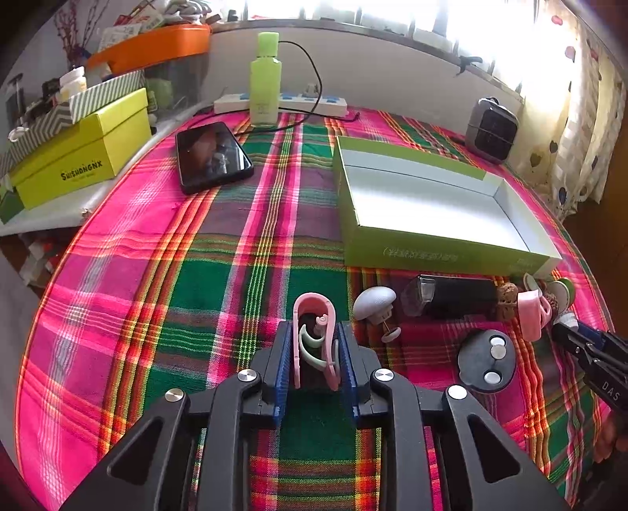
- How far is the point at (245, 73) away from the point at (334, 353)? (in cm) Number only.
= 65.6
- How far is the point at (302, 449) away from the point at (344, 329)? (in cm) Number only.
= 6.3
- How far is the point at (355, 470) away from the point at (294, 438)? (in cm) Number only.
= 3.5
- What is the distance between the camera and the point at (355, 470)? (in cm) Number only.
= 8.5
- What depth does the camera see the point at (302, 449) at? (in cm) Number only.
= 9.2
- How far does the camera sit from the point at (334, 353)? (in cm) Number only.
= 11.1
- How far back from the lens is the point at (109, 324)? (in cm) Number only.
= 11.4
